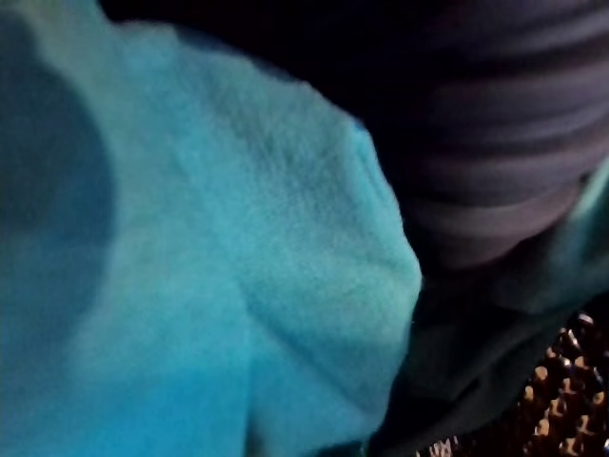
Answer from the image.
(1) Please verify whether the lens is less than 40 mm from the spot at 69,131.
Solution: No.
(2) What is the distance between the camera and the spot at 97,116? Answer in a sentence.
Solution: Along the camera's viewing axis, the spot at 97,116 is 52 mm out.
(3) Give me the direct distance from the spot at 45,136 to the spot at 136,210. Answer in a sentence.
Solution: The real-world distance between the spot at 45,136 and the spot at 136,210 is approximately 18 mm.
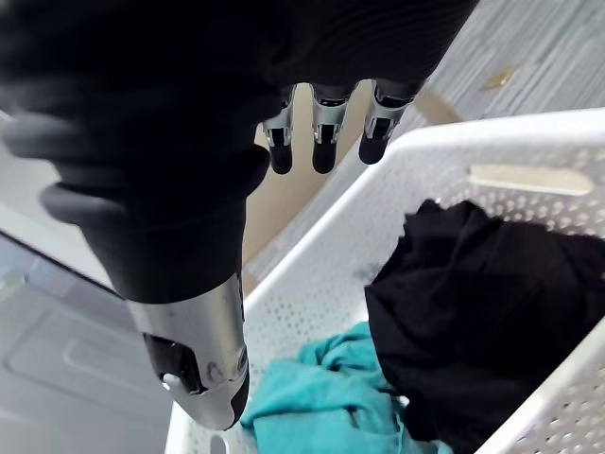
(4) Please verify whether the lens is less than 77 mm from the spot at 390,122.
Solution: No.
(5) What is the distance between the camera and the spot at 327,254? Answer in a sentence.
Solution: Along the camera's viewing axis, the spot at 327,254 is 335 mm out.
(6) Give me the direct distance from the spot at 229,392 to the spot at 226,318. Answer in a sentence.
Solution: The real-world distance between the spot at 229,392 and the spot at 226,318 is approximately 28 mm.
